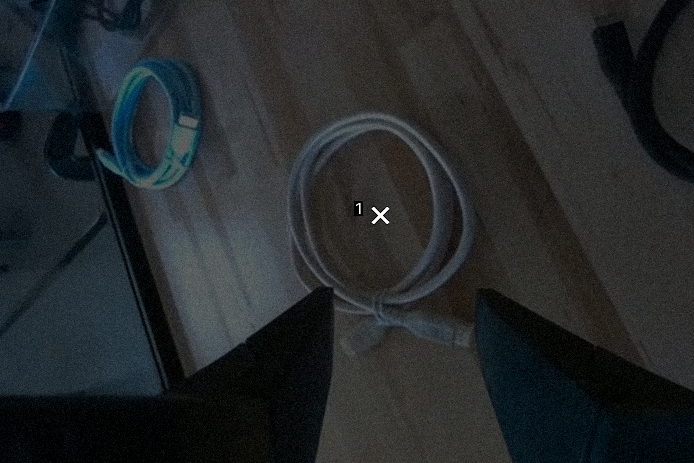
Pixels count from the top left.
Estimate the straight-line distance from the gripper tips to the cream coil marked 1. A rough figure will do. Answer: roughly 0.20 m
